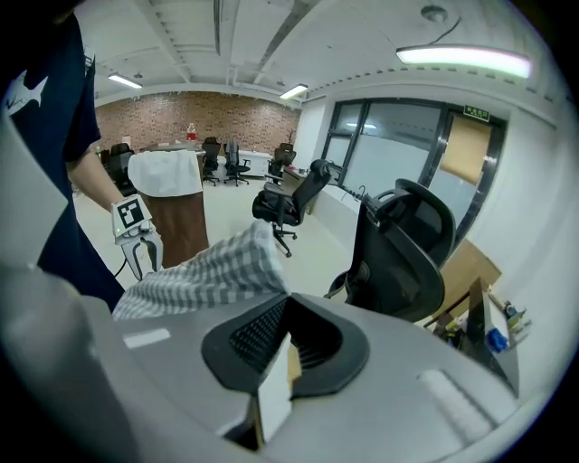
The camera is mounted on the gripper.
> Does the camera see point column 320, row 189 from a shorter distance than point column 176, row 137?
yes
> Could you figure out which of point column 392, row 130 and point column 300, row 265 is farther away? Use a full sentence.
Of point column 392, row 130 and point column 300, row 265, the camera is farther from point column 392, row 130.
> How far away does point column 287, row 202 sit from the point where this was shot? Use a full sentence.
The photo places point column 287, row 202 at a depth of 4.7 ft.
> What's the depth to point column 190, row 142? Use a full sentence.
The distance between the lens and point column 190, row 142 is 2.8 ft.
> Point column 365, row 182 — depth? Use a full sentence.
Measured from the camera, point column 365, row 182 is 8.1 ft away.
> distance point column 365, row 182 and point column 392, row 130
Use a full sentence.
distance from point column 365, row 182 to point column 392, row 130 is roughly 3.6 ft
